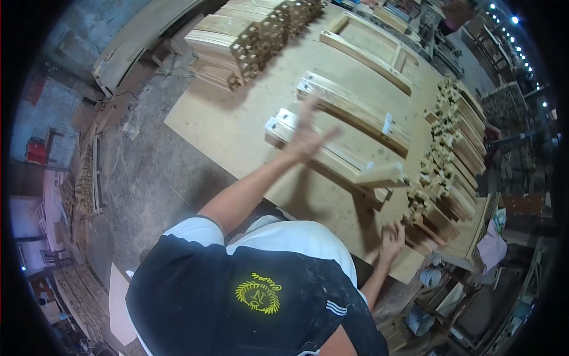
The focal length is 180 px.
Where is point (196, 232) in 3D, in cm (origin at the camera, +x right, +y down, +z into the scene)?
(-13.5, 7.6, 24.1)

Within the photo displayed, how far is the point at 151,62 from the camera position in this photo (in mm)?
1383

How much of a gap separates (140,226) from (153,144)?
0.834 m

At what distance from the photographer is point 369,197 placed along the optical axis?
0.576 meters

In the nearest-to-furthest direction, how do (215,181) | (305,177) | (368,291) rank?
(368,291) → (305,177) → (215,181)

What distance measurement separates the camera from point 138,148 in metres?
1.374

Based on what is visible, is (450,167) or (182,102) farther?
(182,102)

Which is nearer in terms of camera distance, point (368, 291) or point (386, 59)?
point (368, 291)

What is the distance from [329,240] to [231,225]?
20.3cm

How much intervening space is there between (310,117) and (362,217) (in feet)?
1.275

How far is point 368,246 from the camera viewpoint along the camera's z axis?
1.874 ft

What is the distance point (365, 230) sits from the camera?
575 mm

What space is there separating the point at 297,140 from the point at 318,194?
0.822ft

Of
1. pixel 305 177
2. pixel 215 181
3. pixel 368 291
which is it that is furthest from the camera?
pixel 215 181

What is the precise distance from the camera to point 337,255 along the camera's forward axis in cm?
32.4

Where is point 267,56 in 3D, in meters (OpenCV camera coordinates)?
(-0.078, -0.485, 0.590)

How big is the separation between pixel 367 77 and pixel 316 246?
690 millimetres

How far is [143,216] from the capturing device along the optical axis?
137.4 centimetres

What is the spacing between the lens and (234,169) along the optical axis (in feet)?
1.893

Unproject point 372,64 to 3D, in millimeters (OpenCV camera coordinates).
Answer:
(365, -495, 597)

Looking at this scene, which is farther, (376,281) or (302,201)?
(302,201)

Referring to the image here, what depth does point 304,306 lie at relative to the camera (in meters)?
0.174

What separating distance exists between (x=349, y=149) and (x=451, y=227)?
489 mm
